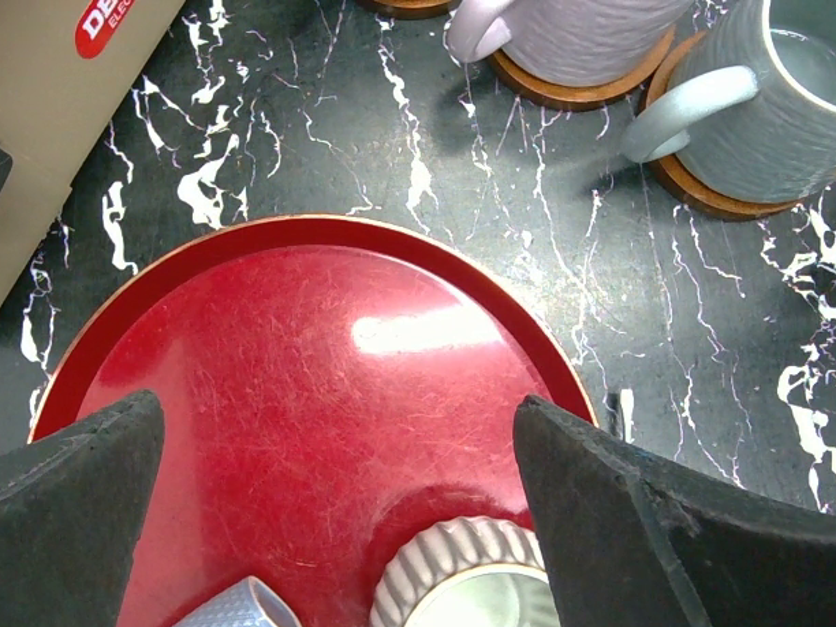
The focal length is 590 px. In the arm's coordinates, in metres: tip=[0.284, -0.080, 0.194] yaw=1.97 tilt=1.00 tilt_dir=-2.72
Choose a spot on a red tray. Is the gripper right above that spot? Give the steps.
Red tray: pixel (342, 358)
Where the gripper would land: (352, 405)
Offset right in the image ≈ -0.005 m
Offset up in the image ≈ 0.026 m
Image right, in the arm's axes = (cos(yaw), sin(yaw)) = (cos(1.97), sin(1.97)) = (-0.389, 0.921)
Image up, in the arm's axes = (-sin(yaw), cos(yaw)) = (-0.921, -0.389)
Move = offset right × image right + offset up × image up = -0.005 × (-0.389, 0.921) + 0.026 × (-0.921, -0.389) = (-0.022, -0.015) m
Target = tip + move = (0.284, -0.080) + (-0.022, -0.015) = (0.262, -0.095) m
Length of the move = √((-0.022)² + (-0.015)²) = 0.027 m
Lined up (within 0.02 m)? 0.027 ≥ 0.02, so no
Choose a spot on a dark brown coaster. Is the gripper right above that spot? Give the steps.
Dark brown coaster: pixel (575, 99)
Where the gripper would land: (352, 405)
Offset right in the image ≈ 0.125 m
Offset up in the image ≈ 0.171 m
Image right, in the arm's axes = (cos(yaw), sin(yaw)) = (cos(1.97), sin(1.97)) = (-0.389, 0.921)
Image up, in the arm's axes = (-sin(yaw), cos(yaw)) = (-0.921, -0.389)
Move = offset right × image right + offset up × image up = 0.125 × (-0.389, 0.921) + 0.171 × (-0.921, -0.389) = (-0.206, 0.049) m
Target = tip + move = (0.284, -0.080) + (-0.206, 0.049) = (0.078, -0.031) m
Length of the move = √((-0.206)² + 0.049²) = 0.212 m
Lined up (within 0.02 m)? 0.212 ≥ 0.02, so no
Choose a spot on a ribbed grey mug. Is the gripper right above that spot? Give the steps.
Ribbed grey mug: pixel (753, 112)
Where the gripper would land: (352, 405)
Offset right in the image ≈ 0.180 m
Offset up in the image ≈ 0.129 m
Image right, in the arm's axes = (cos(yaw), sin(yaw)) = (cos(1.97), sin(1.97)) = (-0.389, 0.921)
Image up, in the arm's axes = (-sin(yaw), cos(yaw)) = (-0.921, -0.389)
Move = offset right × image right + offset up × image up = 0.180 × (-0.389, 0.921) + 0.129 × (-0.921, -0.389) = (-0.189, 0.116) m
Target = tip + move = (0.284, -0.080) + (-0.189, 0.116) = (0.095, 0.036) m
Length of the move = √((-0.189)² + 0.116²) = 0.222 m
Lined up (within 0.02 m)? 0.222 ≥ 0.02, so no
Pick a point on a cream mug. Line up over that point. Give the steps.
Cream mug: pixel (575, 41)
Where the gripper would land: (352, 405)
Offset right in the image ≈ 0.111 m
Offset up in the image ≈ 0.178 m
Image right, in the arm's axes = (cos(yaw), sin(yaw)) = (cos(1.97), sin(1.97)) = (-0.389, 0.921)
Image up, in the arm's axes = (-sin(yaw), cos(yaw)) = (-0.921, -0.389)
Move = offset right × image right + offset up × image up = 0.111 × (-0.389, 0.921) + 0.178 × (-0.921, -0.389) = (-0.207, 0.033) m
Target = tip + move = (0.284, -0.080) + (-0.207, 0.033) = (0.077, -0.047) m
Length of the move = √((-0.207)² + 0.033²) = 0.210 m
Lined up before moving (within 0.02 m)? 0.210 ≥ 0.02, so no
